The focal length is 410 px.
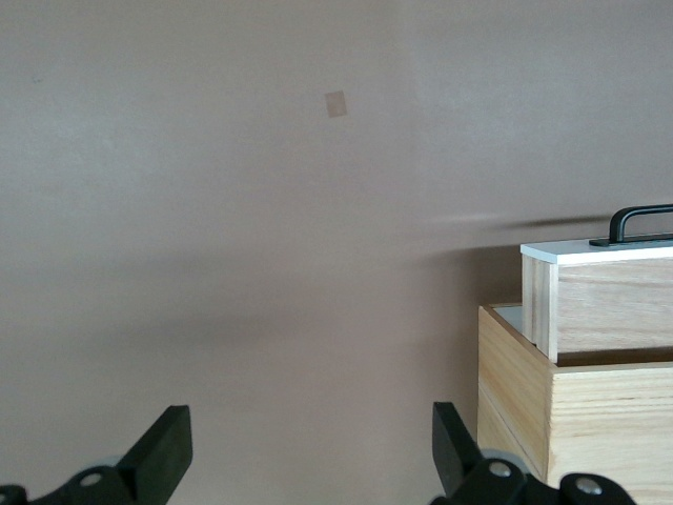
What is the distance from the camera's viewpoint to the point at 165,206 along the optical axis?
54.0 centimetres

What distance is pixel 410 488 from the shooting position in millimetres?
619

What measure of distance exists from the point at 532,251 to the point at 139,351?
1.735ft

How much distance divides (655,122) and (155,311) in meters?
0.710

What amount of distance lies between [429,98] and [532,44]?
0.141m

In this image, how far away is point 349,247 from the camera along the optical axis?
551 millimetres

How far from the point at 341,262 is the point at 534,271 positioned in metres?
0.243

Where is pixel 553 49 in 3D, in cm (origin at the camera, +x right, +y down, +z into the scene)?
(26.5, -25.7, 50.1)

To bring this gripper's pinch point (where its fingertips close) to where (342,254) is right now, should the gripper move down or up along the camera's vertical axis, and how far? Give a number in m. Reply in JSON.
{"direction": "up", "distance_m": 0.066}

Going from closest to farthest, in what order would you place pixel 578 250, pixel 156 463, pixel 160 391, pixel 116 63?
pixel 156 463 → pixel 578 250 → pixel 116 63 → pixel 160 391

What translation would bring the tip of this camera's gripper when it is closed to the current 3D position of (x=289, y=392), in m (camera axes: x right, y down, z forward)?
(-0.062, 0.134, 0.424)

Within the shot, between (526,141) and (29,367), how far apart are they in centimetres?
75.8

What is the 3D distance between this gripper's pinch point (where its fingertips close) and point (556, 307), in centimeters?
30.6

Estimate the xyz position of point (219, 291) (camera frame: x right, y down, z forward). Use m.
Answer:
(-0.166, 0.048, 0.562)

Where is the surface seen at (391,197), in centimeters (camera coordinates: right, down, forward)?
(6.8, -7.9, 53.7)

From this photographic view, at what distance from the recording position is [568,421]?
37.5cm

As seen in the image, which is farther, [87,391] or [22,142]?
[87,391]

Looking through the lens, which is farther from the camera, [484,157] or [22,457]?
[22,457]

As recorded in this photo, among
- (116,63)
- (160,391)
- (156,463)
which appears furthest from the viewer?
(160,391)

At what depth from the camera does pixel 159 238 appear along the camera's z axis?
1.800 feet

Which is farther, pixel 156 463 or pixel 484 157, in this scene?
pixel 484 157

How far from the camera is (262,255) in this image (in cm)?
55.2

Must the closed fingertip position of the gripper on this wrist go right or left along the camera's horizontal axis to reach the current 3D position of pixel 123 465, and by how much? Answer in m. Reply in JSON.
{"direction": "left", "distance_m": 0.051}

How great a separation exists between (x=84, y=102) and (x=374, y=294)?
451mm

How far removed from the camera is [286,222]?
54.4cm

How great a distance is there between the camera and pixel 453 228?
0.546 meters

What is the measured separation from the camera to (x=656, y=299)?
0.387 m
